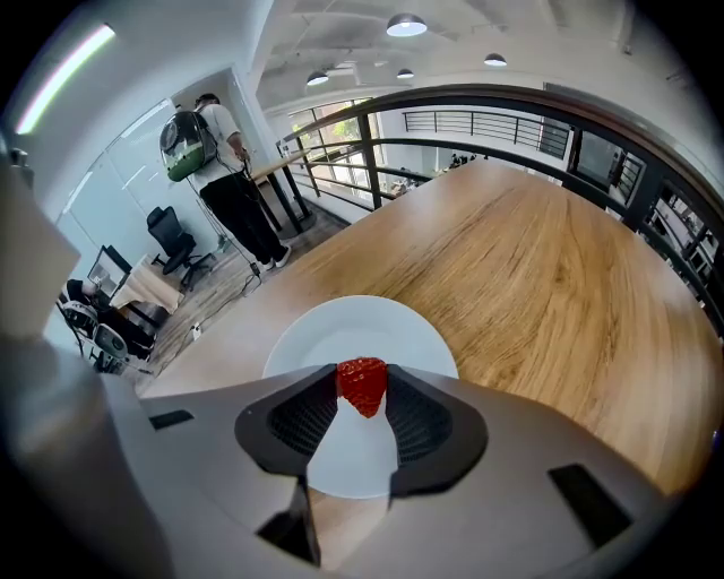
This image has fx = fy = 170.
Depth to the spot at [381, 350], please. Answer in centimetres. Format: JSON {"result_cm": 16.0}
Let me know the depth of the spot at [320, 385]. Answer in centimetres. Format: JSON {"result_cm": 8.0}
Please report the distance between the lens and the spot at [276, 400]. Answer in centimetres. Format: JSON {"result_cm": 5.4}
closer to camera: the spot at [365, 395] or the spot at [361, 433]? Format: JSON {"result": "spot at [365, 395]"}
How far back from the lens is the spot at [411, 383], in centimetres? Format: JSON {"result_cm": 7.2}
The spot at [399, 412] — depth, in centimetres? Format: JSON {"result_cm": 8.0}
